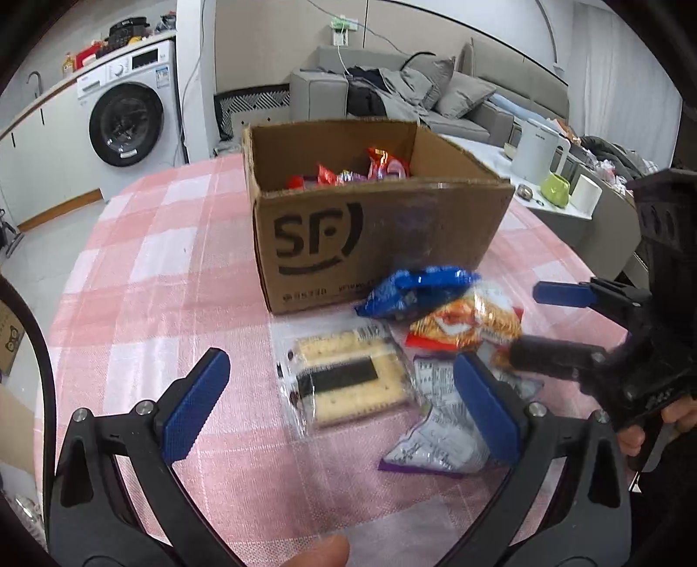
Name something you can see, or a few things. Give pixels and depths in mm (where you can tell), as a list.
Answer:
- pink checked tabletop [144, 271]: 267 mm
- clear cracker pack [349, 380]
- blue packet [414, 292]: 192 mm
- cardboard box [375, 227]: 191 mm
- purple-edged wrapper [440, 441]: 143 mm

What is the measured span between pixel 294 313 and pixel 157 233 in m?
0.255

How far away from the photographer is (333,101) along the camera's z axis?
1.180m

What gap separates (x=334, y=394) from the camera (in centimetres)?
17.9

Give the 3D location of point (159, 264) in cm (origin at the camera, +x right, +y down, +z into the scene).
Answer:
(-22.8, -1.2, 27.7)

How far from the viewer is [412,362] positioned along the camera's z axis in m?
0.196

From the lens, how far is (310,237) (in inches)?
7.12

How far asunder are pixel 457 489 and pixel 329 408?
11.8 cm

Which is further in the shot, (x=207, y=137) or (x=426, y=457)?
(x=207, y=137)

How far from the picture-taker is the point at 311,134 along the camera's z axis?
28.8 centimetres

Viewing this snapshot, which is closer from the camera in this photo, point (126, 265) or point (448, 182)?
point (448, 182)

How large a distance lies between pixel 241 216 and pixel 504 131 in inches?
88.26

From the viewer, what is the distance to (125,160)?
1.115m

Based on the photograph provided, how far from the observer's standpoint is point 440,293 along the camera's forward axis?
0.186 meters

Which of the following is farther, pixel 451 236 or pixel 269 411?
pixel 451 236

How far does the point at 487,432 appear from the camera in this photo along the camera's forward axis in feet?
0.218

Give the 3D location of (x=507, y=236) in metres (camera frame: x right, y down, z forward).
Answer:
(0.230, -0.053, 0.320)

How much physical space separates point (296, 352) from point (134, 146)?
5.724 feet
